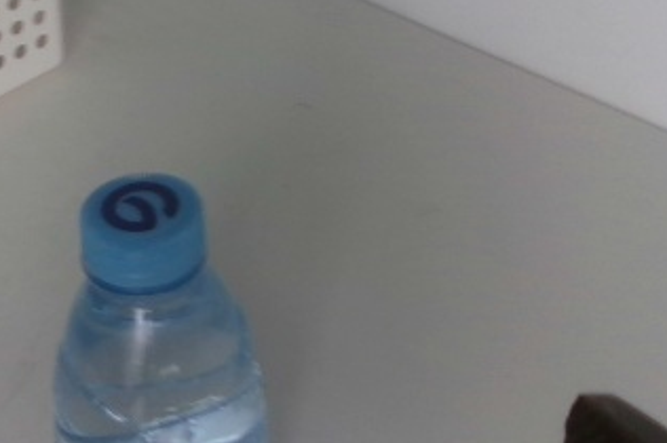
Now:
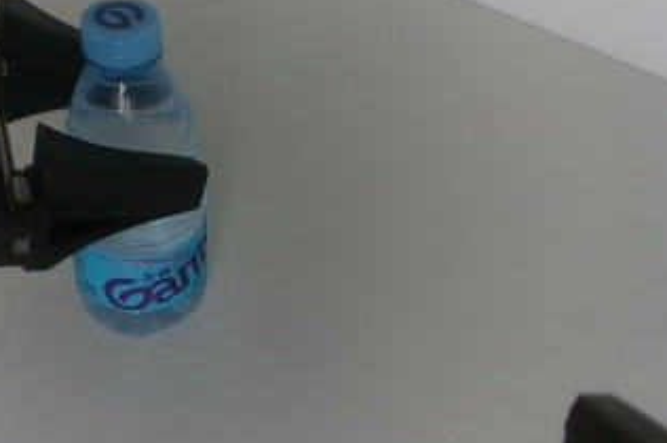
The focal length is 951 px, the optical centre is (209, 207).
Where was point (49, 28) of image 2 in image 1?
moved
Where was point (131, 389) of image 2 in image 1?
out of view
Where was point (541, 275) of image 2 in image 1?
out of view
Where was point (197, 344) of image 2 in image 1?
out of view
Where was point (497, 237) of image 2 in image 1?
out of view
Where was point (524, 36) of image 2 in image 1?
out of view
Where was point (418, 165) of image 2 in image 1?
[580, 356]
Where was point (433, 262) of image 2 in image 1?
out of view
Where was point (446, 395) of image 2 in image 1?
out of view
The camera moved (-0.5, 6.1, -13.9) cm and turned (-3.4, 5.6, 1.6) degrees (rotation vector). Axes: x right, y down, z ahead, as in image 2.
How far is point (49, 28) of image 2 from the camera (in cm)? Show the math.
Same point in image 1: it moved, so can't triangulate
Depth by eye ≈ 40.4 cm
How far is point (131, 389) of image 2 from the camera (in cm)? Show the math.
Same point in image 1: out of view, so can't triangulate
Depth by eye ≈ 44.4 cm
